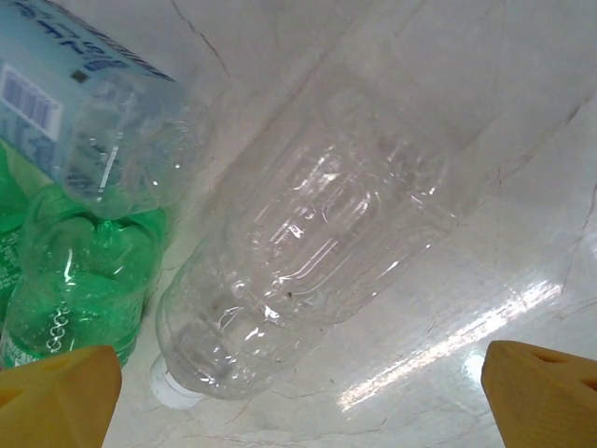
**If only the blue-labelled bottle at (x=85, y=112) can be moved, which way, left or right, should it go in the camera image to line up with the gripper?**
right

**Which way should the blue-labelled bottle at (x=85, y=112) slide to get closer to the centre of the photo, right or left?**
right

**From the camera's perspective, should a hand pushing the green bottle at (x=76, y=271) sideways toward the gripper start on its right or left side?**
left

